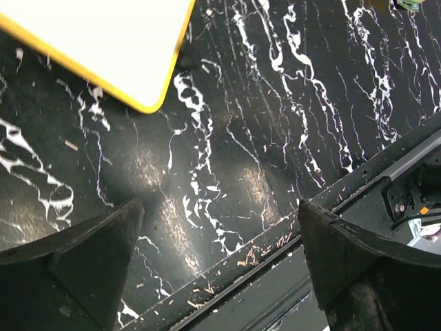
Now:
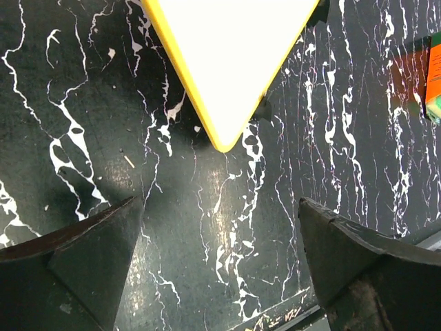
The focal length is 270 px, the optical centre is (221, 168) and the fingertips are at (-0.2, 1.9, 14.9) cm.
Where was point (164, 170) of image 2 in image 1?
[107, 144]
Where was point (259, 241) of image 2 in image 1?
[224, 183]
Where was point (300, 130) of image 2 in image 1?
[240, 68]
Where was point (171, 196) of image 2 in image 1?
[122, 165]
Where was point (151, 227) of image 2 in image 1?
[111, 195]
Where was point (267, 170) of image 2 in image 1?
[214, 116]
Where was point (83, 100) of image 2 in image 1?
[10, 104]
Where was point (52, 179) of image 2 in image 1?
[7, 179]
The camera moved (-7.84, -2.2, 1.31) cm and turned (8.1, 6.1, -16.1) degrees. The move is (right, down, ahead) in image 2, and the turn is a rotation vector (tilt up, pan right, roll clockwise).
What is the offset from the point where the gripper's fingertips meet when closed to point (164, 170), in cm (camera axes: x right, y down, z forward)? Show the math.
In image 1: (107, 144)
Lens distortion: small
Corrected for the turn = (107, 144) rotated by (-8.1, -6.1, 16.1) degrees = (80, 146)
Parallax in x = 80 - 164 = -84 px
Pixels from centre = 80 - 221 = -141 px
Depth = (focal length * move right - pixels from centre * move ahead) / parallax = (270 * (-7.84) - (-141) * 1.31) / (-84) = (-2116.8 - (-184.71)) / (-84) = -1932.09 / (-84) = 23.0 cm
Right of the camera = (x - centre x) * depth / focal length = (164 - 221) * 23.0 / 270 = -4.9 cm
Down from the camera = (y - centre y) * depth / focal length = (170 - 168) * 23.0 / 270 = 0.2 cm
From the fingertips = (right, down, depth) - fingertips = (-4.9, 0.2, 23.0) - (-0.2, 1.9, 14.9) = (-4.7, -1.7, 8.1) cm
Between the fingers? no
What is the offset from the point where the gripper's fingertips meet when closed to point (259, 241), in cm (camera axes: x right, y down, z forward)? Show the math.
In image 1: (224, 183)
Lens distortion: small
Corrected for the turn = (224, 183) rotated by (-8.1, -6.1, 16.1) degrees = (185, 218)
Parallax in x = 185 - 259 = -74 px
Pixels from centre = 185 - 221 = -36 px
Depth = (focal length * move right - pixels from centre * move ahead) / parallax = (270 * (-7.84) - (-36) * 1.31) / (-74) = (-2116.8 - (-47.16)) / (-74) = -2069.64 / (-74) = 28.0 cm
Right of the camera = (x - centre x) * depth / focal length = (259 - 221) * 28.0 / 270 = 3.9 cm
Down from the camera = (y - centre y) * depth / focal length = (241 - 168) * 28.0 / 270 = 7.6 cm
From the fingertips = (right, down, depth) - fingertips = (3.9, 7.6, 28.0) - (-0.2, 1.9, 14.9) = (4.1, 5.7, 13.1) cm
Between the fingers? no
